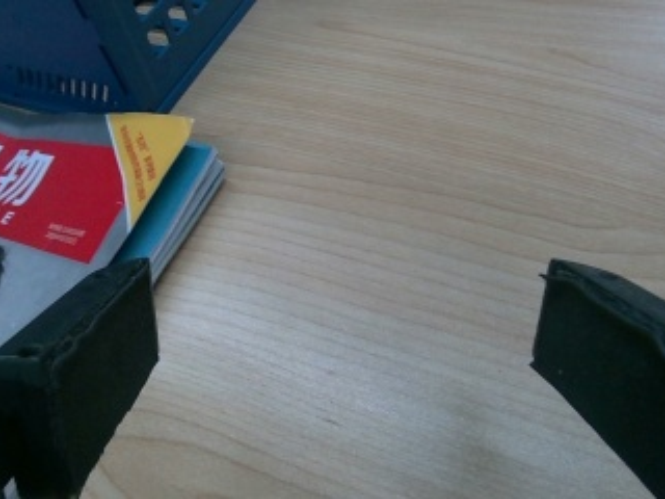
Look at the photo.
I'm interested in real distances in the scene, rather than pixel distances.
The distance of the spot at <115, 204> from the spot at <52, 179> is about 4.3 centimetres.
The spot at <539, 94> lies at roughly 21.3 centimetres from the camera.
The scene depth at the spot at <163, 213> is 17.3 centimetres.
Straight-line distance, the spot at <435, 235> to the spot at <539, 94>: 9.3 centimetres.
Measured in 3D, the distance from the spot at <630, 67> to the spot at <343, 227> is 15.8 centimetres.
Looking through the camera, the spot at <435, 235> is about 17.9 centimetres away.
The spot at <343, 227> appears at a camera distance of 18.4 centimetres.
